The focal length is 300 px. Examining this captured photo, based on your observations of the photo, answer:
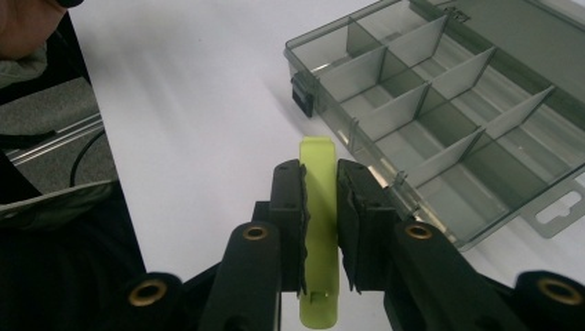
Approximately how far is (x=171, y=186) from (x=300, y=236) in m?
0.19

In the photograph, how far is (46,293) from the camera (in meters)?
0.22

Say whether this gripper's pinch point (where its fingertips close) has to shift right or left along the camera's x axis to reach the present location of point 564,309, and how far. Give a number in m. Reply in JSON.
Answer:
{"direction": "right", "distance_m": 0.037}

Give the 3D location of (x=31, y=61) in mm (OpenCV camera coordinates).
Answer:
(-255, -102, 291)

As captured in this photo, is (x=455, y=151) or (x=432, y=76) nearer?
(x=455, y=151)

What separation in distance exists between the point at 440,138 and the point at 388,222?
0.18 metres

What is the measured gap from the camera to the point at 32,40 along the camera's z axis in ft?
0.89

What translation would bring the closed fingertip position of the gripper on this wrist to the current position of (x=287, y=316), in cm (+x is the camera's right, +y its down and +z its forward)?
(-1.1, 8.5, 6.8)

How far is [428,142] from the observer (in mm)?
233

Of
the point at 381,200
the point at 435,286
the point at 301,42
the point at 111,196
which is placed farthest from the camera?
the point at 111,196

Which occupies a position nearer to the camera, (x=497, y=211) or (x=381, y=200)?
(x=381, y=200)

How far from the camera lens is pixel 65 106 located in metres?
1.20

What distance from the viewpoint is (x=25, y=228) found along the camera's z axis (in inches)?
11.08

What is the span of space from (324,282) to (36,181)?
1328 mm

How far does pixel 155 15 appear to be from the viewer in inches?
14.03

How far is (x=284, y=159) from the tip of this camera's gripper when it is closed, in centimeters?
12.7

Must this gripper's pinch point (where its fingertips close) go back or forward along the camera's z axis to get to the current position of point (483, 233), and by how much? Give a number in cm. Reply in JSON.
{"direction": "forward", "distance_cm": 4.7}

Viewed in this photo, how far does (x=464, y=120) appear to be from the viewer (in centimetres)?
19.7

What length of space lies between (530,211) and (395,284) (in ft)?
0.47

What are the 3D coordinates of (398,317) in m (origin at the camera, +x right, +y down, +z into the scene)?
(0.023, 0.033, 0.065)

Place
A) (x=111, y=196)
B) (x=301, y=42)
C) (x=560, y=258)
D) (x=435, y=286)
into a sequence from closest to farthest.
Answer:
(x=435, y=286) < (x=560, y=258) < (x=301, y=42) < (x=111, y=196)

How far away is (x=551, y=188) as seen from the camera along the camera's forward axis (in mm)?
166

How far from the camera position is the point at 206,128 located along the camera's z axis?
26.1 cm

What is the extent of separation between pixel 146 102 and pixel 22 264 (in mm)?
161

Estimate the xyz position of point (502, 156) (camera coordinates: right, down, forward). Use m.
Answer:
(0.130, -0.005, 0.183)

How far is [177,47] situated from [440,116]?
0.27 metres

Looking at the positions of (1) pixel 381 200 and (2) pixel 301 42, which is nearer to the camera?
(1) pixel 381 200
